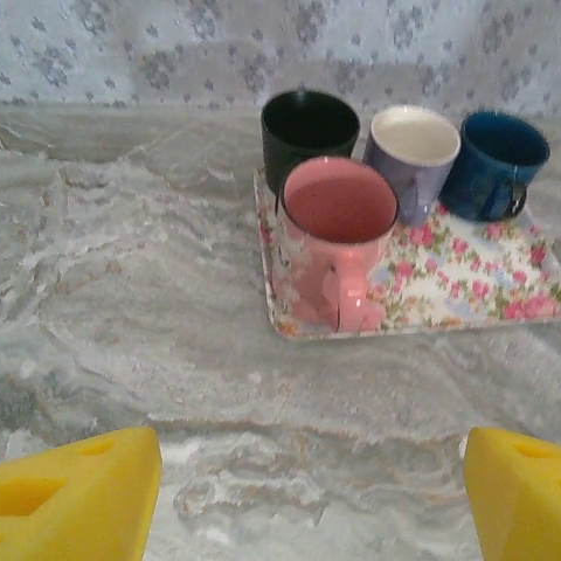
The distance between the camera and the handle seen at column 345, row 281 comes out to 30 centimetres.
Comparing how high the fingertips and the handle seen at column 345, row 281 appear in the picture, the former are lower.
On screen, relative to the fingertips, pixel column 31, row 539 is lower.
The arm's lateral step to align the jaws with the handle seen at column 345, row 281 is 2 centimetres right.
